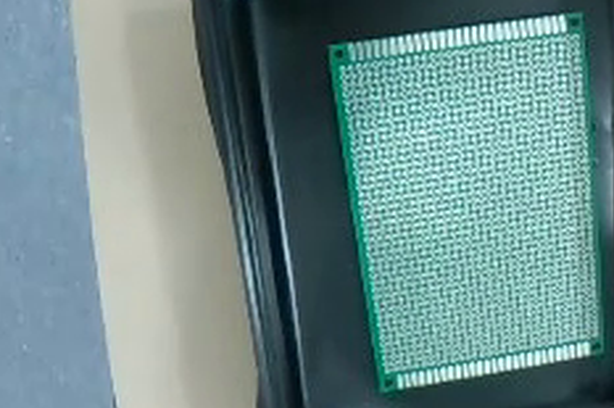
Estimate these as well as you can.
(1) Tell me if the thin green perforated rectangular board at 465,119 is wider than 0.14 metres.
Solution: No.
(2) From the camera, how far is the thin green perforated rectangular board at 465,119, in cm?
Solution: 29.1 centimetres.
